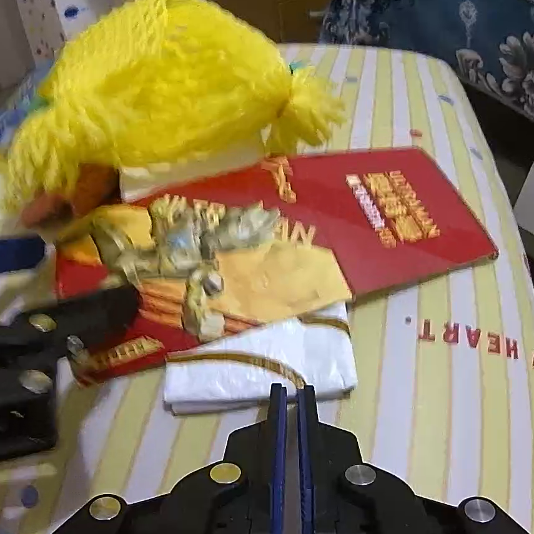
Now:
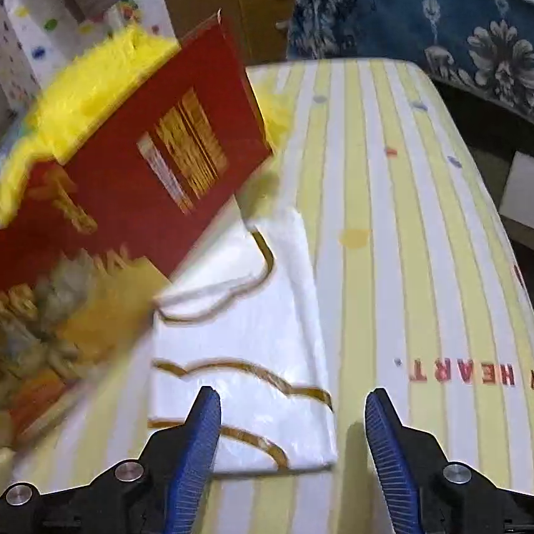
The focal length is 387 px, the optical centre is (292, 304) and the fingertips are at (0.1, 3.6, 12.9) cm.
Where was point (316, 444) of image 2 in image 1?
[335, 369]
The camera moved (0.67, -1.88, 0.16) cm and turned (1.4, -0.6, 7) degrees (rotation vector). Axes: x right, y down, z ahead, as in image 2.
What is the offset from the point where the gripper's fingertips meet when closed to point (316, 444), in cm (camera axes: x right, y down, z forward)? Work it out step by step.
In image 1: (335, 369)
Lens distortion: too large to triangulate
Estimated depth ~ 12.9 cm
Right of the camera ~ 0.8 cm
Down from the camera ~ 4.9 cm
Offset = (right, down, depth) - fingertips = (0.8, 4.9, 12.9) - (0.1, 3.6, 12.9) = (0.7, 1.3, 0.0) cm
Between the fingers? maybe
